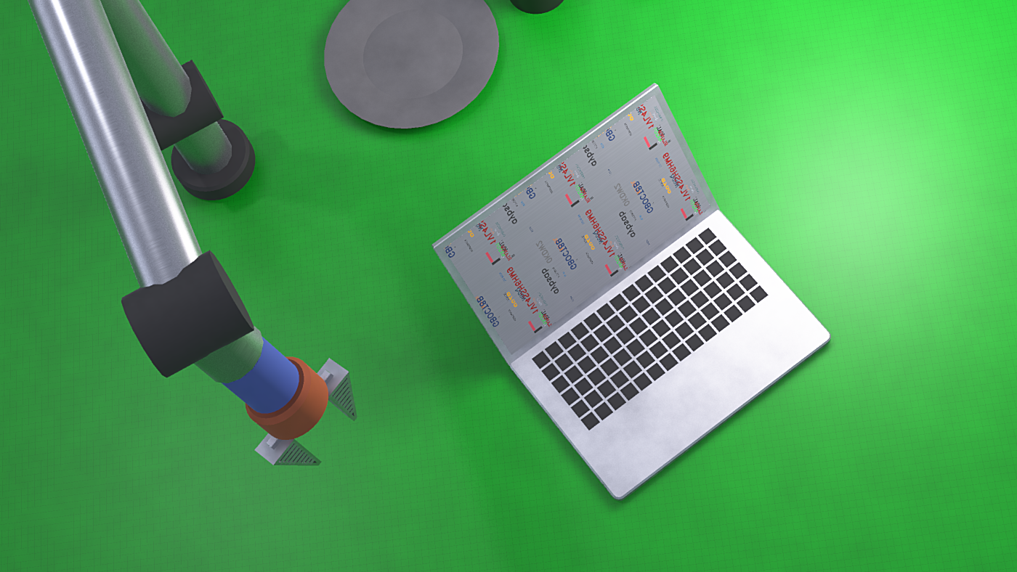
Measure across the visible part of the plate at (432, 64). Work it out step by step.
Real size ≈ 22.0 cm
Opposite edges: (324, 64), (495, 64)
Size in the image = 495 - 324 = 171 px
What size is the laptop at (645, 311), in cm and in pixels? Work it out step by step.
Real size ≈ 35.8 cm
Opposite edges: (540, 166), (725, 421)
Size in the image = √((725 - 540)² + (421 - 166)²) = 315 px
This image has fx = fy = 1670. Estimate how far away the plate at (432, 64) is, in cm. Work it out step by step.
Depth = focal length × real size / size in the image = 1670 × 22.0 / 171 = 214.9 cm
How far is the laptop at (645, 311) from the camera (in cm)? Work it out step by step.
Depth = focal length × real size / size in the image = 1670 × 35.8 / 315 = 189.8 cm
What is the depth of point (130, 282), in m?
2.069
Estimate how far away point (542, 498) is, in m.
1.899
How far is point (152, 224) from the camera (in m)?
1.395
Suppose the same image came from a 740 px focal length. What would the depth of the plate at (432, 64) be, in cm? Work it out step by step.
Depth = focal length × real size / size in the image = 740 × 22.0 / 171 = 95.2 cm
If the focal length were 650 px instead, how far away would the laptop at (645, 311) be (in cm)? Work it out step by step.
Depth = focal length × real size / size in the image = 650 × 35.8 / 315 = 73.9 cm
